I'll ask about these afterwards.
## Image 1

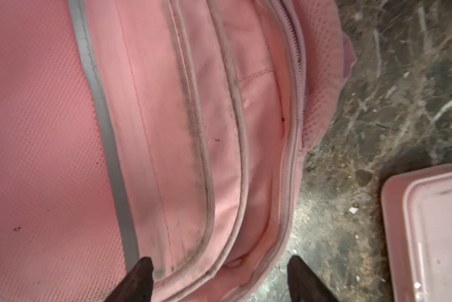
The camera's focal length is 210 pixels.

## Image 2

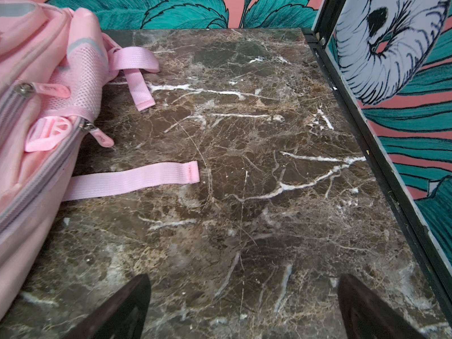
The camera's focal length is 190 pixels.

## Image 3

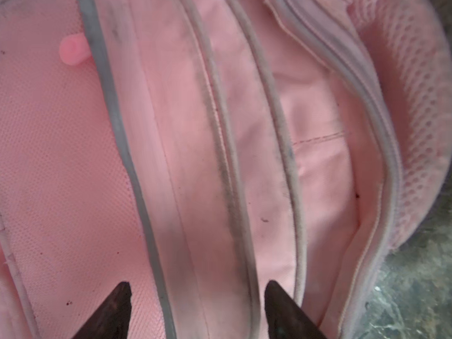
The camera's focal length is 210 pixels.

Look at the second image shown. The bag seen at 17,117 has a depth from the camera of 171 millimetres.
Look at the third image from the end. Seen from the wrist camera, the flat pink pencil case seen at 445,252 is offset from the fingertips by 193 millimetres right.
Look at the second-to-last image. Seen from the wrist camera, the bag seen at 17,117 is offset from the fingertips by 201 millimetres left.
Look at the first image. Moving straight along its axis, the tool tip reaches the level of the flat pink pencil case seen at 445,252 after 55 millimetres.
